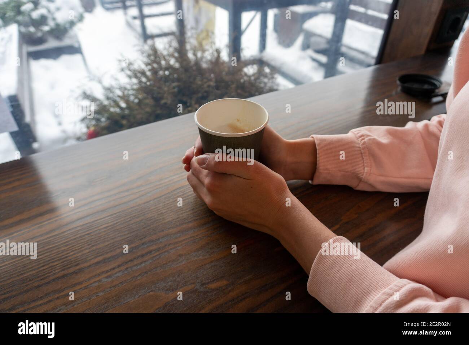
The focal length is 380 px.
A grasp on the paper coffee cup requires a jaw opening of about 8.2 centimeters.
In the depth comparison of the paper coffee cup and the black plastic lid, the closer one is the paper coffee cup.
The direct distance between the black plastic lid near (419, 84) and the paper coffee cup near (232, 126) works out to 50.2 centimeters.
Judging from the image, the black plastic lid is about 8.6 centimeters long.
